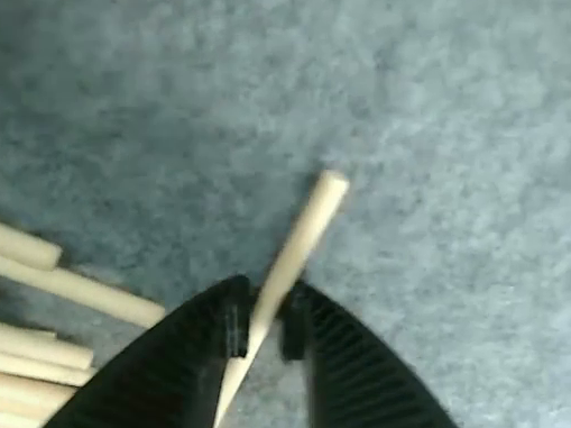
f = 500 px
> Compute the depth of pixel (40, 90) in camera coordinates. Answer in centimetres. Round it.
9
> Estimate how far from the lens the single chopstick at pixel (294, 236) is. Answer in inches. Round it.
4
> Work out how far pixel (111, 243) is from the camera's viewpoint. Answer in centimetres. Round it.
11
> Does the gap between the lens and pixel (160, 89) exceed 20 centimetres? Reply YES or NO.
NO
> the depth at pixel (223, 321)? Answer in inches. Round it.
4
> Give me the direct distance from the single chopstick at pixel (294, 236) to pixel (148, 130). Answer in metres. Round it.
0.04
